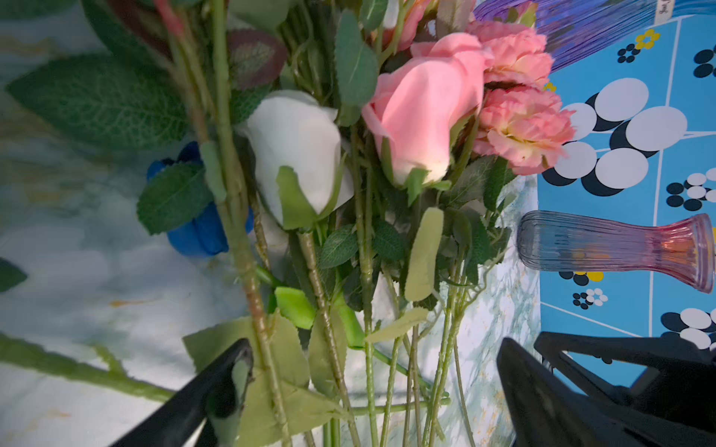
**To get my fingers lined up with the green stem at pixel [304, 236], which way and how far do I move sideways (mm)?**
35 left

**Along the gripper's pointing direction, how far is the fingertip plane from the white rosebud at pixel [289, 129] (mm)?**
44

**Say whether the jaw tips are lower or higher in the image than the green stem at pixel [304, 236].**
lower

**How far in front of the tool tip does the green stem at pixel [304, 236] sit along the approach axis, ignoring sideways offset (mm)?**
50

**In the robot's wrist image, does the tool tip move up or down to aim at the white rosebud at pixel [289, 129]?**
up

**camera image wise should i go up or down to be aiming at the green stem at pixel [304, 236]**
up

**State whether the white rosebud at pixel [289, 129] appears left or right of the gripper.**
left

